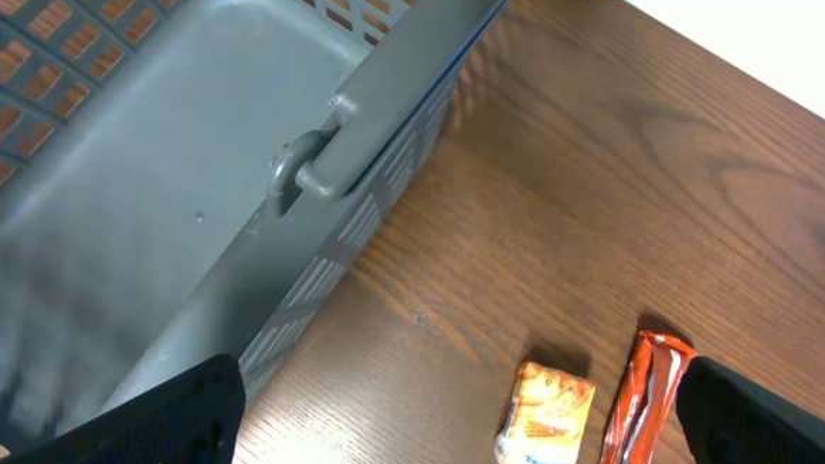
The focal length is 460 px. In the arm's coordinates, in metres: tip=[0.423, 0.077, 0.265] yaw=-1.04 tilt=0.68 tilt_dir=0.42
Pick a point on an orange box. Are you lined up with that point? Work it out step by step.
Orange box: at (536, 447)
Going straight down, the gripper lands at: (425, 339)
Gap right in the image ≈ 0.078 m
Gap up in the image ≈ -0.072 m
Image right, in the arm's axes = (cos(yaw), sin(yaw)) = (cos(-1.04), sin(-1.04)) = (0.506, -0.862)
Image up, in the arm's axes = (-sin(yaw), cos(yaw)) = (0.862, 0.506)
Move = gap right × image right + gap up × image up = 0.078 × (0.506, -0.862) + (-0.072) × (0.862, 0.506) = (-0.023, -0.104) m
Goal = tip + move = (0.423, 0.077) + (-0.023, -0.104) = (0.400, -0.027) m
Length of the move = √((-0.023)² + (-0.104)²) = 0.107 m
Lined up (within 0.02 m)? 0.107 ≥ 0.02, so no
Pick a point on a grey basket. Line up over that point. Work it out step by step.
Grey basket: at (219, 134)
Going straight down, the gripper lands at: (425, 339)
Gap right in the image ≈ -0.173 m
Gap up in the image ≈ 0.162 m
Image right, in the arm's axes = (cos(yaw), sin(yaw)) = (cos(-1.04), sin(-1.04)) = (0.506, -0.862)
Image up, in the arm's axes = (-sin(yaw), cos(yaw)) = (0.862, 0.506)
Move = gap right × image right + gap up × image up = -0.173 × (0.506, -0.862) + 0.162 × (0.862, 0.506) = (0.052, 0.231) m
Goal = tip + move = (0.423, 0.077) + (0.052, 0.231) = (0.475, 0.308) m
Length of the move = √(0.052² + 0.231²) = 0.237 m
Lined up already (within 0.02 m)? 0.237 ≥ 0.02, so no
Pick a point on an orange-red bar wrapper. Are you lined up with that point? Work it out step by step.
Orange-red bar wrapper: at (662, 355)
Going straight down, the gripper lands at: (425, 339)
Gap right in the image ≈ 0.179 m
Gap up in the image ≈ -0.011 m
Image right, in the arm's axes = (cos(yaw), sin(yaw)) = (cos(-1.04), sin(-1.04)) = (0.506, -0.862)
Image up, in the arm's axes = (-sin(yaw), cos(yaw)) = (0.862, 0.506)
Move = gap right × image right + gap up × image up = 0.179 × (0.506, -0.862) + (-0.011) × (0.862, 0.506) = (0.081, -0.160) m
Goal = tip + move = (0.423, 0.077) + (0.081, -0.160) = (0.504, -0.083) m
Length of the move = √(0.081² + (-0.160)²) = 0.179 m
Lined up (within 0.02 m)? 0.179 ≥ 0.02, so no
